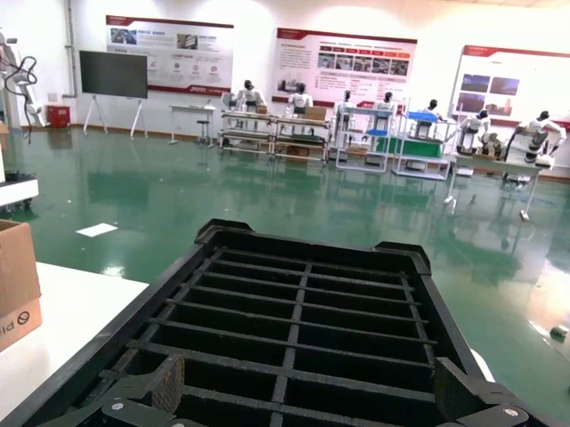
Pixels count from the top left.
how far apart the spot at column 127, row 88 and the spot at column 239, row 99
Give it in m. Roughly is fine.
2.1
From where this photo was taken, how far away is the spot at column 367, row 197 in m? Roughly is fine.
4.4
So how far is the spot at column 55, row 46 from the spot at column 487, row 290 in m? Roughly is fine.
7.5
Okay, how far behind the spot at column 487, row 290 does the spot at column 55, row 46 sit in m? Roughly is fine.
3.7
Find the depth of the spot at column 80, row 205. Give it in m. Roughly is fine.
3.2
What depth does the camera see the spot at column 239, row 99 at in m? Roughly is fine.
6.0
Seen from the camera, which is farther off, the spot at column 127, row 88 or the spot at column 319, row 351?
spot at column 127, row 88
